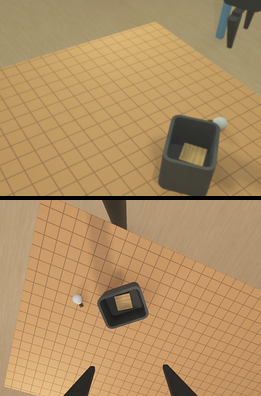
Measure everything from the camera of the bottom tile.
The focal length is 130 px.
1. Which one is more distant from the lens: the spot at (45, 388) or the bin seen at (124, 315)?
the spot at (45, 388)
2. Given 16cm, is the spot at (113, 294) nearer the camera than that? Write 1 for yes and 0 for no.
0
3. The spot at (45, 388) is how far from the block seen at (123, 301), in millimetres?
530mm
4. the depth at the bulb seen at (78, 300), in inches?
16.9in
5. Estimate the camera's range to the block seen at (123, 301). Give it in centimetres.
40.9cm
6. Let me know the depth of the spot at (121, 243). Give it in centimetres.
41.3cm
